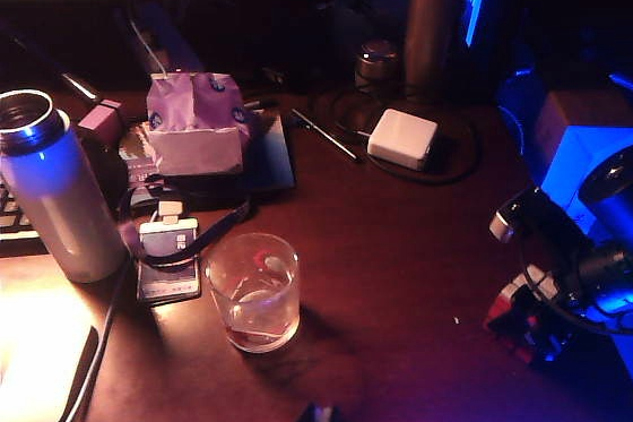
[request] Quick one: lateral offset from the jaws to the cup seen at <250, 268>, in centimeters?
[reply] 11.4 centimeters left.
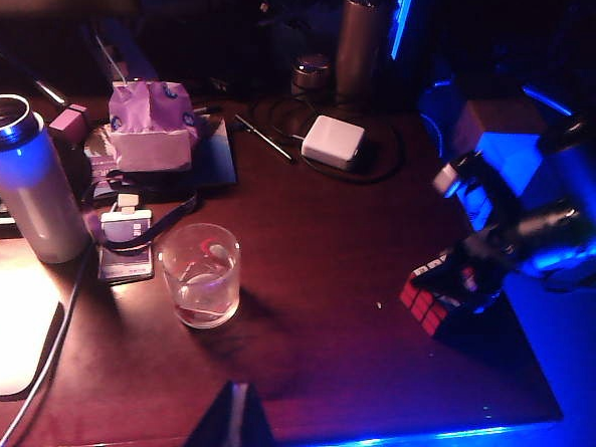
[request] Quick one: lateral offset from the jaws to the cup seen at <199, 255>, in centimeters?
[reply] 8.8 centimeters left.
